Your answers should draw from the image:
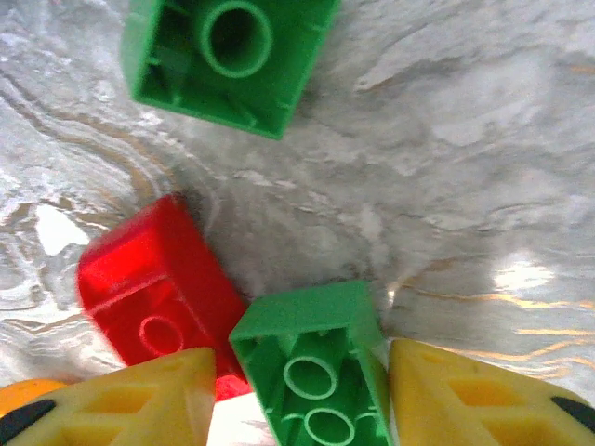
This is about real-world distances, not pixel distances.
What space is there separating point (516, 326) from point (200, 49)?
0.320 ft

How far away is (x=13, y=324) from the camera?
148mm

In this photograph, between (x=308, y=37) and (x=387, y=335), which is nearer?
(x=308, y=37)

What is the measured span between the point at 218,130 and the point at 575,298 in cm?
9.7

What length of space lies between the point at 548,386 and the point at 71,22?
138 mm

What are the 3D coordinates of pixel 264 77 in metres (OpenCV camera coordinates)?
(-0.007, -0.031, 0.078)

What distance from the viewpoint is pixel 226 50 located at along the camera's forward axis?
72 millimetres

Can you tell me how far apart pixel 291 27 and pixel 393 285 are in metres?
0.067

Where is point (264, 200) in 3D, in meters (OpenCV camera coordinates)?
(-0.009, -0.006, 0.098)

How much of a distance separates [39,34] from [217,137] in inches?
2.26

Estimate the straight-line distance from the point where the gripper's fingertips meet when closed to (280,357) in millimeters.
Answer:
7

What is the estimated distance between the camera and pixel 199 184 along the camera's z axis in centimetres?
10.2

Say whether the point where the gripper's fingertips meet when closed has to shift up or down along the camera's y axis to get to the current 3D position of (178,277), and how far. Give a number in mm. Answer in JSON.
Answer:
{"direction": "up", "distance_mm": 22}

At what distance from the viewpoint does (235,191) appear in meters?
0.100

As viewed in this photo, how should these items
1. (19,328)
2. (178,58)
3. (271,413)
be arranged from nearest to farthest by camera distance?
(178,58) → (271,413) → (19,328)

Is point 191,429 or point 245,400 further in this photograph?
point 245,400

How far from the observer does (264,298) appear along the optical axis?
0.347 feet

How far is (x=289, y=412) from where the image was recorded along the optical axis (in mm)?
90

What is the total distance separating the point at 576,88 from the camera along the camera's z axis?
0.071 metres

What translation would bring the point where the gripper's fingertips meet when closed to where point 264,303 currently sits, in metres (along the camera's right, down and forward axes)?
(-0.011, -0.013, 0.008)

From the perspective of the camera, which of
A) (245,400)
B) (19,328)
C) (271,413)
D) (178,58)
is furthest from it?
(19,328)

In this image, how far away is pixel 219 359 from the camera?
0.093m

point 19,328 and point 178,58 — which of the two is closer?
point 178,58

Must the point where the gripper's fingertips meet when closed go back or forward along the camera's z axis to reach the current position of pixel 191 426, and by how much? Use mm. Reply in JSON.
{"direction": "back", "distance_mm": 18}

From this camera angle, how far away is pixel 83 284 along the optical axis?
99 mm

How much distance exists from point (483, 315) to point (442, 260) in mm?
19

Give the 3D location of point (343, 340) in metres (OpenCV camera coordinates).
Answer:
(0.011, 0.028, 0.087)
